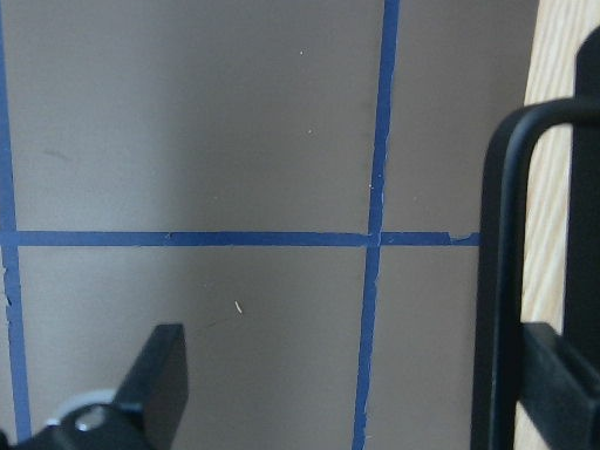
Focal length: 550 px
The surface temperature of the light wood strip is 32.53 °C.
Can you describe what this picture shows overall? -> The view looks down on a plain grey surface marked with straight blue lines that cross each other. On the right, a curved black handle stands in front of a strip of light wood, and dark gripper fingers show at the lower edges.
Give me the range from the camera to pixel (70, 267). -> That's 36.0 centimetres.
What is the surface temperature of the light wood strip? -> The light wood strip's surface temperature is 32.53 °C.
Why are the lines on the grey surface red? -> The lines on the grey surface are actually blue, not red.
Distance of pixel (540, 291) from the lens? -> Somewhere near 18.9 centimetres.
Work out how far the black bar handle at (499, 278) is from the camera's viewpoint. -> The black bar handle at (499, 278) sits about 13.4 centimetres away.
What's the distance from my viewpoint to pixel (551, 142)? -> That's 18.5 centimetres.
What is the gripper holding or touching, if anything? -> It seems to be touching the black handle.
